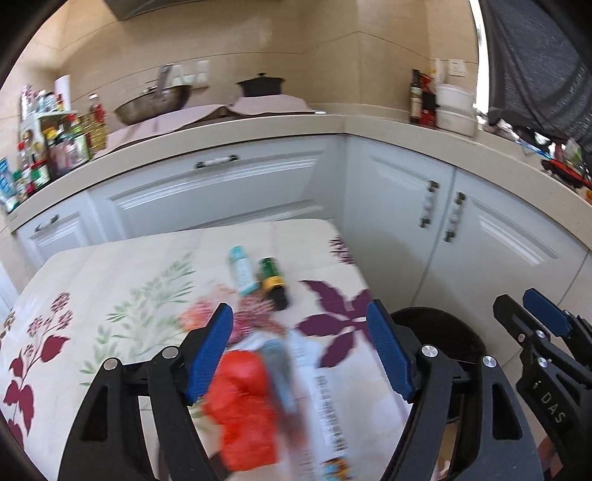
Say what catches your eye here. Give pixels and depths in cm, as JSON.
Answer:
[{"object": "dark pot", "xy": [261, 85], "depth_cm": 68.8}, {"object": "pale teal tube", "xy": [241, 272], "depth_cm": 28.0}, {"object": "wok", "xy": [151, 103], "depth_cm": 50.1}, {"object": "beige countertop", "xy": [258, 129], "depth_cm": 53.9}, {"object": "red crumpled wrapper", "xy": [244, 407], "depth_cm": 12.1}, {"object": "barcode strip", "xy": [326, 407], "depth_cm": 12.8}]

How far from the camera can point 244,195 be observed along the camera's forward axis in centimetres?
64.1

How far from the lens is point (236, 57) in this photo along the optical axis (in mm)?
783

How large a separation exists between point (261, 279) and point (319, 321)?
85 mm

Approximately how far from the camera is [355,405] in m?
0.150

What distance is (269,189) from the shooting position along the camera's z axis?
0.669 m

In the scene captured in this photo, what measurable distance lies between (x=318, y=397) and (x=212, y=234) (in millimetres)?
325

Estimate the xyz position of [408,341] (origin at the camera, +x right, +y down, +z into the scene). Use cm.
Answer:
(4.5, 3.8, 8.0)

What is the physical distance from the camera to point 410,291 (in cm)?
60.5

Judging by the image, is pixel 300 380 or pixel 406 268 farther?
pixel 406 268

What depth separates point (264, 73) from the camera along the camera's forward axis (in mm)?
694

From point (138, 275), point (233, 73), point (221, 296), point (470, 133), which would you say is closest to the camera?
point (221, 296)

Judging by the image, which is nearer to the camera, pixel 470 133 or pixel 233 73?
pixel 470 133

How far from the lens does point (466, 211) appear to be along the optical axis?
14.96 inches

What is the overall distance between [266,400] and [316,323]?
0.336ft

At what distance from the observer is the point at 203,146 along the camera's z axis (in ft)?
1.645

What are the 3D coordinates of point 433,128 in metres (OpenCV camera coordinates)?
(0.535, -0.476, 0.690)

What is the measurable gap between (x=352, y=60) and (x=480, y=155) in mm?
644
